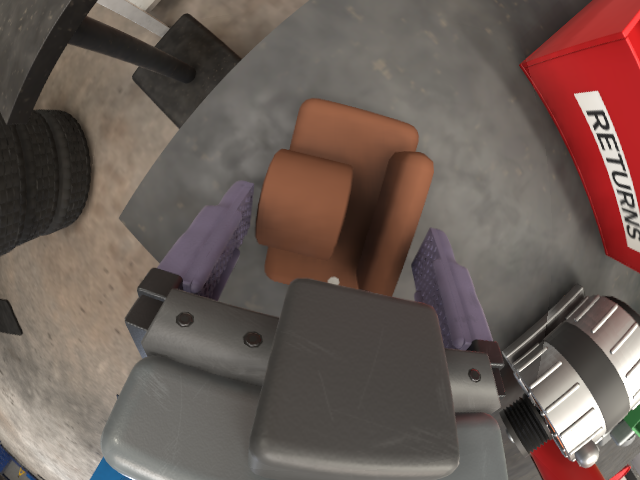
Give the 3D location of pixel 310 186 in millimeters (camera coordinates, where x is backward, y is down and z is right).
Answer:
(-142, -26, -5)

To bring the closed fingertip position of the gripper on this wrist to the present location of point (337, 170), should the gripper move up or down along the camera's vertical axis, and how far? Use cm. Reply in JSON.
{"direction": "up", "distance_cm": 2.8}

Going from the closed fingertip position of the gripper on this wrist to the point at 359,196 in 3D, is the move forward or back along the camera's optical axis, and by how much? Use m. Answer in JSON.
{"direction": "forward", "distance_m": 0.027}

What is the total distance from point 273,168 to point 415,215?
7.5 centimetres

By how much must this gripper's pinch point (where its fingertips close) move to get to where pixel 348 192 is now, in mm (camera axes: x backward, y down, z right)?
(14, -16, 4)

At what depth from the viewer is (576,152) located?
175mm

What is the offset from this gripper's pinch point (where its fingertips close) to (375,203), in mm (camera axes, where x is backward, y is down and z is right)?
(-28, -16, 26)

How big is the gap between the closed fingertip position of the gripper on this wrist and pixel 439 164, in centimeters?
9.8

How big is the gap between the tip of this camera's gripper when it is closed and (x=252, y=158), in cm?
8.8

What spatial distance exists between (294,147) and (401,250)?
0.091 m

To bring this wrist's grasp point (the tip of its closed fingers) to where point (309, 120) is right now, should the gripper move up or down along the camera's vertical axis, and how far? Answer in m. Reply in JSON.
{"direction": "up", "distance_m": 0.066}

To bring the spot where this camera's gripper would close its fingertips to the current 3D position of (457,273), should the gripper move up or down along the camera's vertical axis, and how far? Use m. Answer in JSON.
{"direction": "down", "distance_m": 0.022}

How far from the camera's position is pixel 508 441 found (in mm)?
301

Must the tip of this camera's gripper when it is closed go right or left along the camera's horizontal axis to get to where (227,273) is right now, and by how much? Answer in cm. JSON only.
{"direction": "left", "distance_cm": 5.1}

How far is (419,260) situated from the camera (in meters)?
0.155

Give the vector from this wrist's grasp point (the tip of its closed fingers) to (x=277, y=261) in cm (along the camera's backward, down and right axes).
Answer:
(-4.2, 2.2, -3.9)

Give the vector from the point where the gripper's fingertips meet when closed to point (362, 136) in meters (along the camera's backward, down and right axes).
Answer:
(-0.015, -0.056, 0.016)

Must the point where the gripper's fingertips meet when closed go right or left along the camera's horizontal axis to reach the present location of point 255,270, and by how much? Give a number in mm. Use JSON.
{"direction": "left", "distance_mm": 60}

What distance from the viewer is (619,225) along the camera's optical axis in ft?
0.545

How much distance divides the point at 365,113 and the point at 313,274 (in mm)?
112
